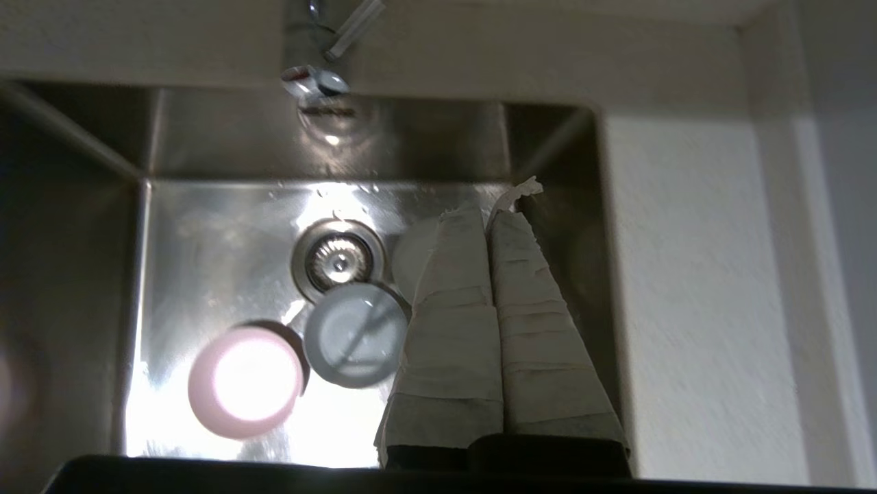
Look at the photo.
Drag the pale pink bowl at (x=244, y=376) horizontally toward the nearest side edge of the frame. Which of its sides is at the front, left or right?

left

If x were measured leftward from the right edge, which of the pale pink bowl at (x=244, y=376) and the image centre would have the higher x, the object or the centre?

the object

